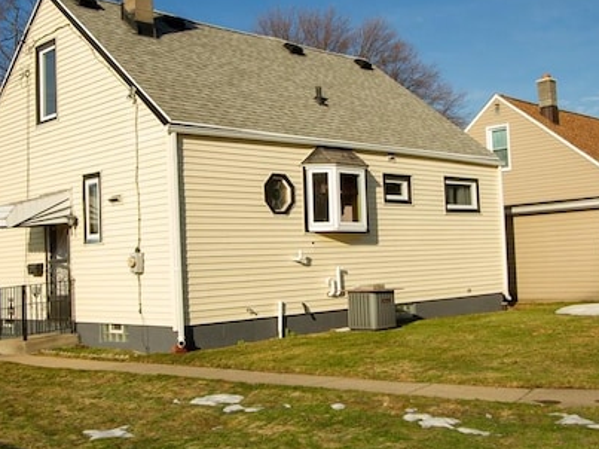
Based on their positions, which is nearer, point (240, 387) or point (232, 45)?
point (240, 387)

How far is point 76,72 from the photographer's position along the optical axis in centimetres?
1711

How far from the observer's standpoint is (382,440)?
7307mm

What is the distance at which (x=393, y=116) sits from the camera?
20.9m

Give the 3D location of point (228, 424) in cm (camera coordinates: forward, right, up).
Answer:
(843, -76, -214)

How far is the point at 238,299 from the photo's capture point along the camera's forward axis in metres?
15.1

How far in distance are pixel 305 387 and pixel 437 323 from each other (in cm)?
742

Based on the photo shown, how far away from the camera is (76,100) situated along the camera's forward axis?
56.1 ft

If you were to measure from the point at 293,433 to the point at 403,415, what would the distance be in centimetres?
129

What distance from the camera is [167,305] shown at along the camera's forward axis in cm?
1438

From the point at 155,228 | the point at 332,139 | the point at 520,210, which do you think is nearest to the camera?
the point at 155,228

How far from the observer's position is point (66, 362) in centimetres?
1448

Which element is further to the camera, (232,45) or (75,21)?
(232,45)

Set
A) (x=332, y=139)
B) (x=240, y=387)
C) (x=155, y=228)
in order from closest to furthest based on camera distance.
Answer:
1. (x=240, y=387)
2. (x=155, y=228)
3. (x=332, y=139)

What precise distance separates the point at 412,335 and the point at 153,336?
495 cm

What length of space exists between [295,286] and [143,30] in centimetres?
693

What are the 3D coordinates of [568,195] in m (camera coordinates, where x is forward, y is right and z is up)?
(25.10, 8.87, 0.95)

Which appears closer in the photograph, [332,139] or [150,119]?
[150,119]

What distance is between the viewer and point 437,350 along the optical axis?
13.0 meters

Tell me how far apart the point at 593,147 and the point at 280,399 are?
65.7 feet

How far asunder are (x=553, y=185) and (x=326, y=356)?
15.3 meters

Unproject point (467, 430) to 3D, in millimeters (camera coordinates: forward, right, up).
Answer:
(7497, 1626, -1989)

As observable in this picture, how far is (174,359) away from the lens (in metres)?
13.7
